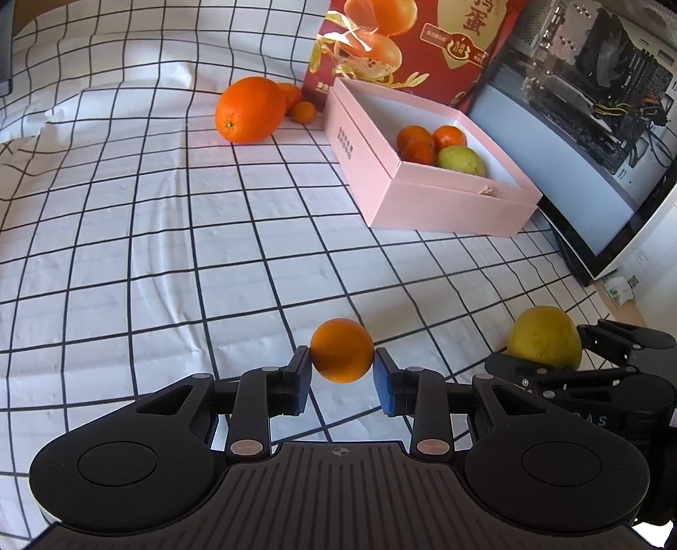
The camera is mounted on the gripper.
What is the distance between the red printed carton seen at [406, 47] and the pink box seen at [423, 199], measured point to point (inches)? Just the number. 9.2
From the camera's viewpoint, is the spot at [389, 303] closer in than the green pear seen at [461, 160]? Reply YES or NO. YES
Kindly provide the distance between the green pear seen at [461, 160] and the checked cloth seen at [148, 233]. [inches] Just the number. 12.0
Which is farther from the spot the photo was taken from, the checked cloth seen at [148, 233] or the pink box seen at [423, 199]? pink box
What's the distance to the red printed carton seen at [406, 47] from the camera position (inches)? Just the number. 12.3
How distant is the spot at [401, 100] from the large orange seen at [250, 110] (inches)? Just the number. 8.4
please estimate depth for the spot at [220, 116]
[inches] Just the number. 10.0
